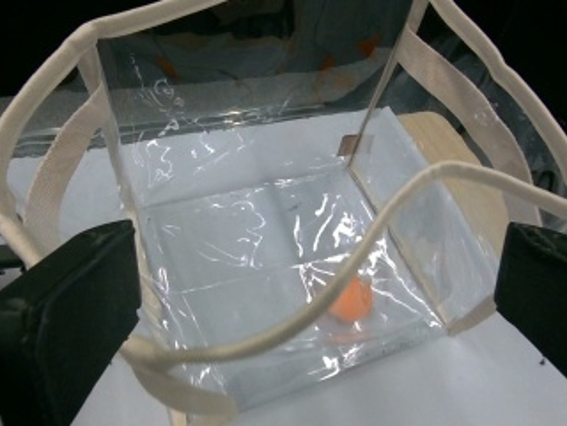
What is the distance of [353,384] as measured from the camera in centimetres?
30.8

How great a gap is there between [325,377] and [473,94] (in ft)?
0.772

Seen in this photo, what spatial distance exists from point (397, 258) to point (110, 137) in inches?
10.96

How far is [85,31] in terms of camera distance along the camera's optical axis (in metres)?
0.183

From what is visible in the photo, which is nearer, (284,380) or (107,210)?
(284,380)

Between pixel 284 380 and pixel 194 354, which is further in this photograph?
pixel 284 380

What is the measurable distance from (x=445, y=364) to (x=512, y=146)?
0.195 metres

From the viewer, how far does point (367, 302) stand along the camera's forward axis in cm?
35.1

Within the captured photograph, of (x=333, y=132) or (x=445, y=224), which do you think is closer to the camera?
(x=445, y=224)

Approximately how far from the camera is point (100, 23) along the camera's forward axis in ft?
0.613

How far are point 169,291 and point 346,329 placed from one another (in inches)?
6.12

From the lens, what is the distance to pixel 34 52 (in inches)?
38.14

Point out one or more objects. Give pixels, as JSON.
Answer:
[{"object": "small orange ball", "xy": [349, 299]}]

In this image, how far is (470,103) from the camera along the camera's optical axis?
10.22 inches

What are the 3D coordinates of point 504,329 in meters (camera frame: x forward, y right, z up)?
(0.354, 0.204, -0.108)

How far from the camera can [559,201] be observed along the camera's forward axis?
17.0 cm

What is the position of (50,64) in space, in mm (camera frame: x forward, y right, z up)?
(171, -104, 66)

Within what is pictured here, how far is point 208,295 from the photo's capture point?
33.3 centimetres
